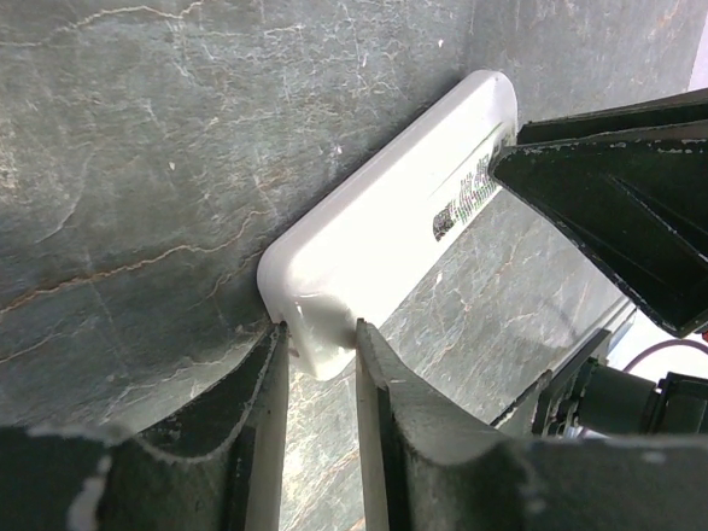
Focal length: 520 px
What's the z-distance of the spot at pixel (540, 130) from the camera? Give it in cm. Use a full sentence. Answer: Along the camera's viewing axis, the spot at pixel (540, 130) is 18.9 cm out.
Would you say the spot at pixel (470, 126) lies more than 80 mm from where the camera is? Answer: Yes.
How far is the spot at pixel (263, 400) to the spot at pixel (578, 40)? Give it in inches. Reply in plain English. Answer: Straight-line distance, the spot at pixel (263, 400) to the spot at pixel (578, 40): 11.3 in.
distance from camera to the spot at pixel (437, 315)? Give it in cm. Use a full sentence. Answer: The range from the camera to the spot at pixel (437, 315) is 24.1 cm.
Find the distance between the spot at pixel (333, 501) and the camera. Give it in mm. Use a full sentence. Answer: The spot at pixel (333, 501) is at a depth of 209 mm.
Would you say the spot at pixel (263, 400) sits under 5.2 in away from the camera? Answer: Yes.
